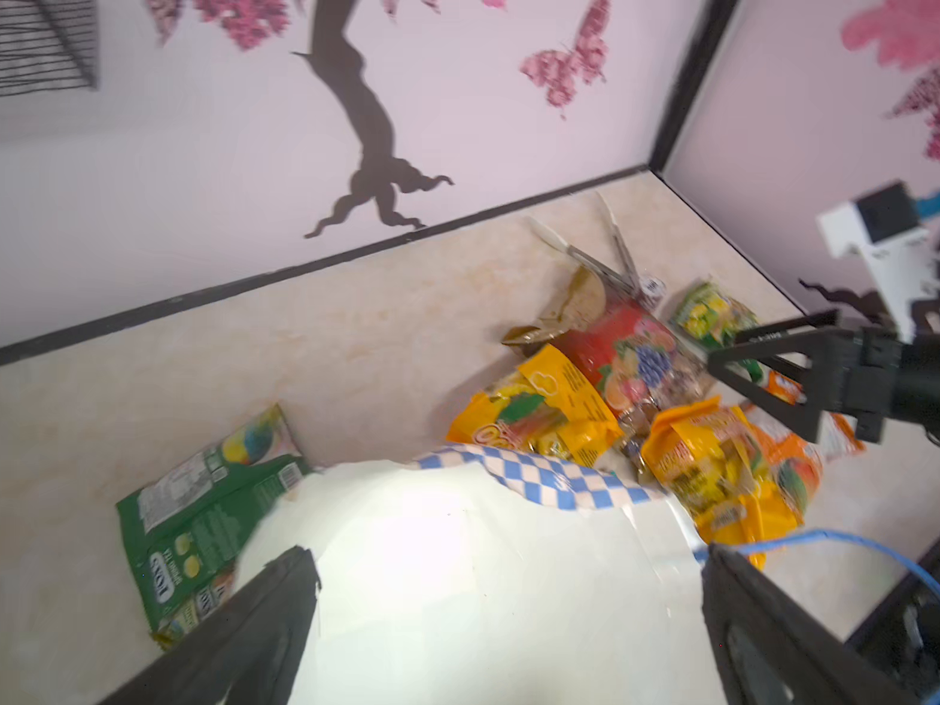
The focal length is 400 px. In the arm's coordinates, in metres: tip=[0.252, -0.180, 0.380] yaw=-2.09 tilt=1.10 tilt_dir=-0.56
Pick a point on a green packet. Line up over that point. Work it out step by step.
Green packet: at (204, 497)
Going straight down, the gripper lands at: (472, 637)
Error right in the picture ≈ -0.274 m
Error up in the picture ≈ 0.108 m
Picture right, in the arm's axes = (cos(yaw), sin(yaw)) = (cos(-2.09), sin(-2.09)) = (-0.496, -0.868)
Picture up, in the arm's axes = (-sin(yaw), cos(yaw)) = (0.868, -0.496)
Move = error right × picture right + error up × picture up = -0.274 × (-0.496, -0.868) + 0.108 × (0.868, -0.496) = (0.230, 0.184) m
Target = tip + move = (0.252, -0.180) + (0.230, 0.184) = (0.482, 0.004) m
Length of the move = √(0.230² + 0.184²) = 0.295 m
Lined up to begin with (within 0.02 m)? 0.295 ≥ 0.02, so no
